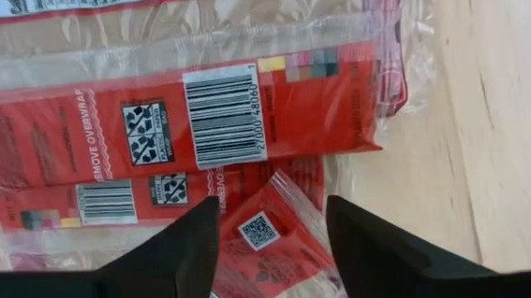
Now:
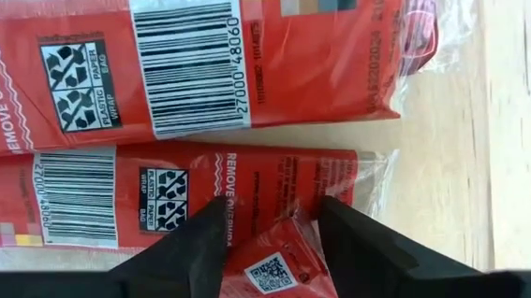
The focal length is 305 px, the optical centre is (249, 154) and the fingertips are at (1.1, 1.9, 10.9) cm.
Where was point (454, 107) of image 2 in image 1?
[431, 140]
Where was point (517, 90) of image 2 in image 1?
[483, 125]
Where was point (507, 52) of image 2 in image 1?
[468, 97]
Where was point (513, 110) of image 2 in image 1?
[482, 140]
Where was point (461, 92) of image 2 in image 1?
[434, 128]
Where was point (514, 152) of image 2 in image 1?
[488, 174]
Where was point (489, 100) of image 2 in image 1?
[460, 134]
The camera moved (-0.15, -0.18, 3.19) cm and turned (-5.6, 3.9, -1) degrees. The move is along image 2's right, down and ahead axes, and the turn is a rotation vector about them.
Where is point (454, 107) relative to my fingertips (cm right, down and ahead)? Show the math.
Match in image 1: (431, 140)
Lens distortion: small
Without the rotation = (431, 140) rotated by (5.6, -3.9, 1) degrees = (406, 114)
Disparity in x = 406 - 454 = -48 px
Pixels from centre = 406 - 249 = 157 px
Depth = (focal length × move right - pixels from centre × move ahead) / disparity = (305 × (-0.15) - 157 × 3.19) / (-48) = (-45.75 - 500.83) / (-48) = -546.58 / (-48) = 11.4 cm
Right of the camera = (x - centre x) × depth / focal length = (454 - 249) × 11.4 / 305 = 7.7 cm
Down from the camera = (y - centre y) × depth / focal length = (107 - 154) × 11.4 / 305 = -1.8 cm
From the fingertips = (right, down, depth) - fingertips = (7.7, -1.8, 11.4) - (1.1, 1.9, 10.9) = (6.6, -3.7, 0.5) cm
Between the fingers? no
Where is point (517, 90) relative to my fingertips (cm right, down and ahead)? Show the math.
Match in image 1: (483, 125)
Lens distortion: small
Without the rotation = (483, 125) rotated by (5.6, -3.9, 1) degrees = (455, 100)
Disparity in x = 455 - 517 = -62 px
Pixels from centre = 455 - 249 = 206 px
Depth = (focal length × move right - pixels from centre × move ahead) / disparity = (305 × (-0.15) - 206 × 3.19) / (-62) = (-45.75 - 657.14) / (-62) = -702.89 / (-62) = 11.3 cm
Right of the camera ≈ 10.1 cm
Down from the camera ≈ -2.4 cm
From the fingertips = (right, down, depth) - fingertips = (10.1, -2.4, 11.3) - (1.1, 1.9, 10.9) = (9.0, -4.3, 0.4) cm
Between the fingers? no
